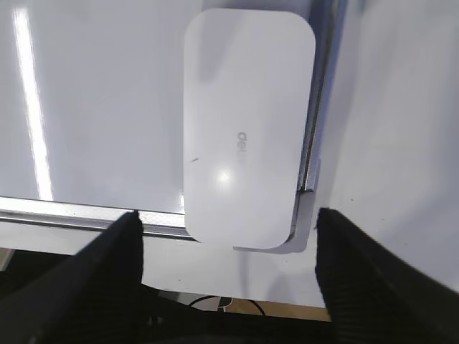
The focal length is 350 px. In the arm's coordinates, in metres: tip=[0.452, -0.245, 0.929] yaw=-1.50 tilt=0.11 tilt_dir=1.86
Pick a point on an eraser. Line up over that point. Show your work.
Eraser: at (246, 122)
Going straight down, the gripper lands at: (239, 149)
Gap right in the image ≈ 0.003 m
Gap up in the image ≈ 0.015 m
Image right, in the arm's axes = (cos(yaw), sin(yaw)) = (cos(-1.50), sin(-1.50)) = (0.071, -0.997)
Image up, in the arm's axes = (-sin(yaw), cos(yaw)) = (0.997, 0.071)
Move = gap right × image right + gap up × image up = 0.003 × (0.071, -0.997) + 0.015 × (0.997, 0.071) = (0.015, -0.002) m
Target = tip + move = (0.452, -0.245) + (0.015, -0.002) = (0.467, -0.247) m
Length of the move = √(0.015² + (-0.002)²) = 0.015 m
Lined up already (within 0.02 m)? 0.015 < 0.02, so yes
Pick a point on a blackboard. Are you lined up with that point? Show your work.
Blackboard: at (93, 100)
Going straight down, the gripper lands at: (239, 149)
Gap right in the image ≈ -0.092 m
Gap up in the image ≈ 0.013 m
Image right, in the arm's axes = (cos(yaw), sin(yaw)) = (cos(-1.50), sin(-1.50)) = (0.071, -0.997)
Image up, in the arm's axes = (-sin(yaw), cos(yaw)) = (0.997, 0.071)
Move = gap right × image right + gap up × image up = -0.092 × (0.071, -0.997) + 0.013 × (0.997, 0.071) = (0.006, 0.093) m
Target = tip + move = (0.452, -0.245) + (0.006, 0.093) = (0.458, -0.152) m
Length of the move = √(0.006² + 0.093²) = 0.093 m
Lined up (within 0.02 m)? 0.093 ≥ 0.02, so no
